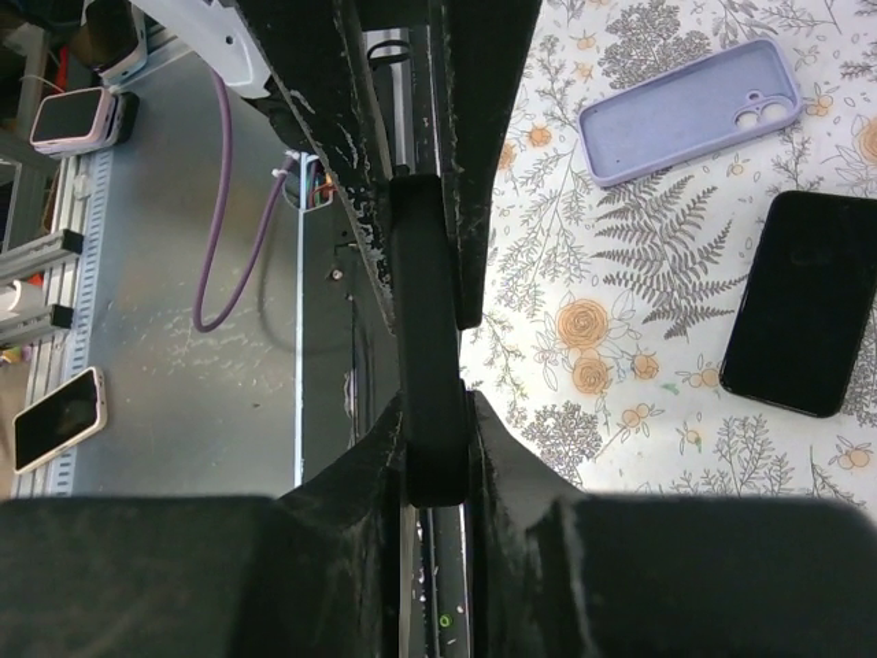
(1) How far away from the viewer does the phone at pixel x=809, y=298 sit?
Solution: 34.9 cm
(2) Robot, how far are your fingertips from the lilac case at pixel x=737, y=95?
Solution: 39.2 cm
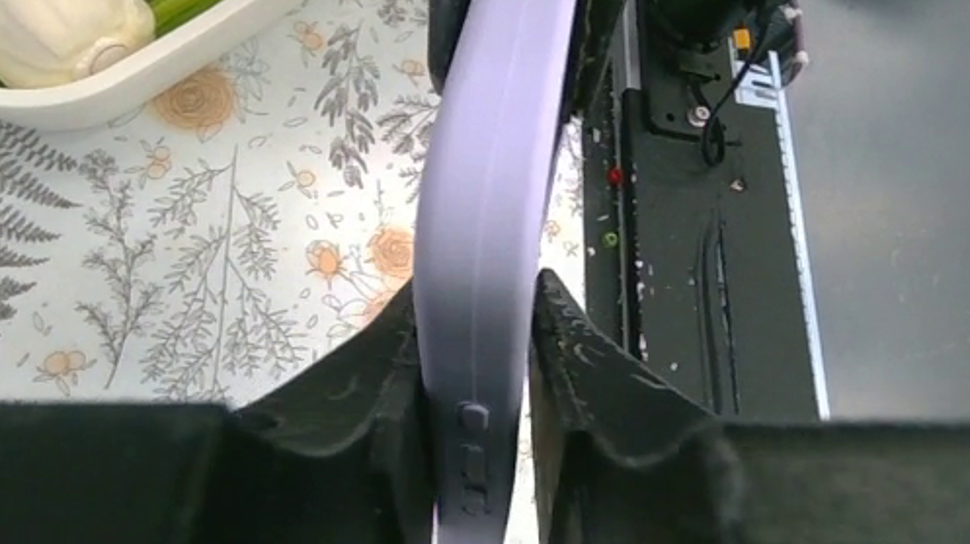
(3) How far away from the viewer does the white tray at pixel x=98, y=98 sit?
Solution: 33.0 cm
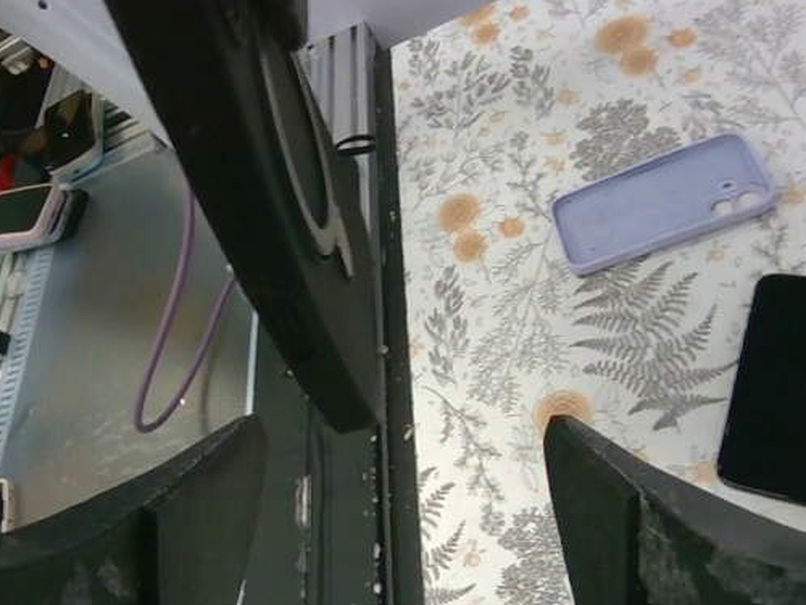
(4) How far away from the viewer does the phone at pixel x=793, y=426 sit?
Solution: 37.6 cm
